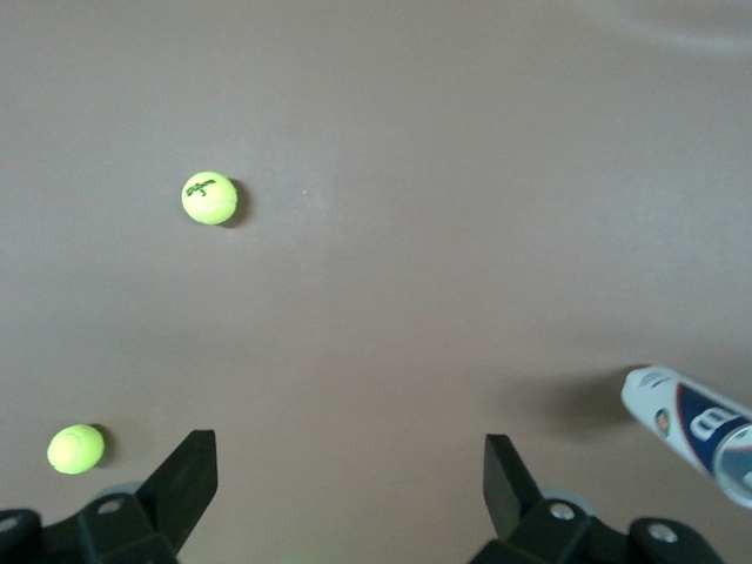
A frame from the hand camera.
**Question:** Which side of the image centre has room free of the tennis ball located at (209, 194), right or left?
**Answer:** Right

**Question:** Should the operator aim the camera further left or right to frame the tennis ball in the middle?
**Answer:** Left

